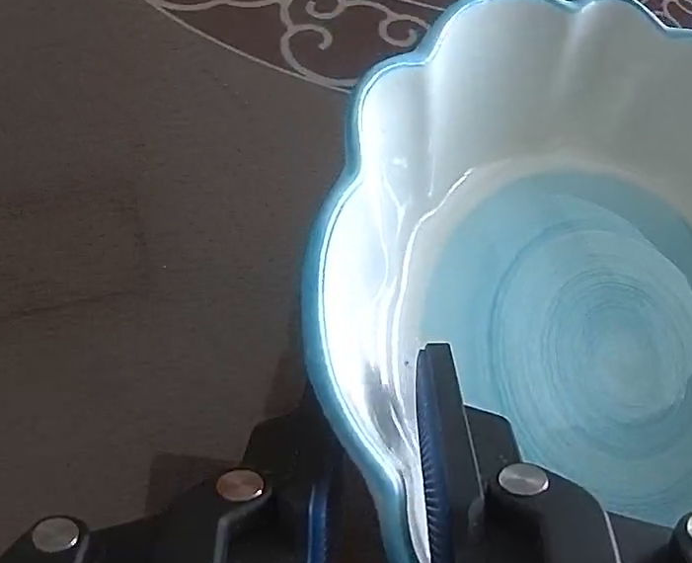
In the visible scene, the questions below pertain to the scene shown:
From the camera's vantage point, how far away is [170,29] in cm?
18.1

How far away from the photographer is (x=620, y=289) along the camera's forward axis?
156mm

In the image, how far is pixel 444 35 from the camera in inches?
4.70

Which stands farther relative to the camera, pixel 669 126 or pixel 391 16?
pixel 391 16

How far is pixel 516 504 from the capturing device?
0.074m

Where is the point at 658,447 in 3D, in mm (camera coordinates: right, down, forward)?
(84, 48, 147)

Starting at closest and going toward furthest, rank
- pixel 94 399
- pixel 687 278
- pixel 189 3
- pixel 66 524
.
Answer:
1. pixel 66 524
2. pixel 94 399
3. pixel 687 278
4. pixel 189 3

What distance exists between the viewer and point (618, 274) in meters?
0.157

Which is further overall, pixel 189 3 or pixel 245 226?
pixel 189 3

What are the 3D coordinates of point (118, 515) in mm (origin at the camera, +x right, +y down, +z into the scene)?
(-54, 56, 130)

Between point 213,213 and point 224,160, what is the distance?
1.7cm

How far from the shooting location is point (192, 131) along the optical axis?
169mm

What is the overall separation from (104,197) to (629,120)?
0.486 feet

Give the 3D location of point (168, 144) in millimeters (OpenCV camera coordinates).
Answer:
(-51, -38, 166)

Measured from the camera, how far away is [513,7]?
126 mm

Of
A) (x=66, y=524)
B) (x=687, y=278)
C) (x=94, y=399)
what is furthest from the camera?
(x=687, y=278)

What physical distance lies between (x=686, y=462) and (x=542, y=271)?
0.071m

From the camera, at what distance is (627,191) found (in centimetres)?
16.2

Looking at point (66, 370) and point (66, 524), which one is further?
point (66, 370)

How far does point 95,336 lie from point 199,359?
0.090ft

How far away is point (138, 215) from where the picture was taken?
0.516ft

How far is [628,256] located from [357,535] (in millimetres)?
104

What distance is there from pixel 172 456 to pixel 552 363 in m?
0.096
